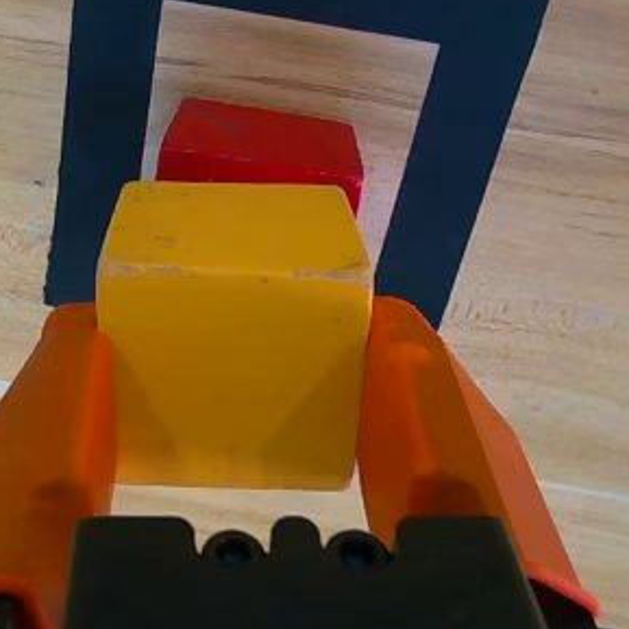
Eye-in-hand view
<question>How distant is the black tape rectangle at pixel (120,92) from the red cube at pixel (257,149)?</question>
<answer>4.4 cm</answer>
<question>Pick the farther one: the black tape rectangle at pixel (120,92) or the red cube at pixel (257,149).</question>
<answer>the black tape rectangle</answer>
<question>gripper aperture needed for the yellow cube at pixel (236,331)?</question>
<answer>4.0 cm</answer>
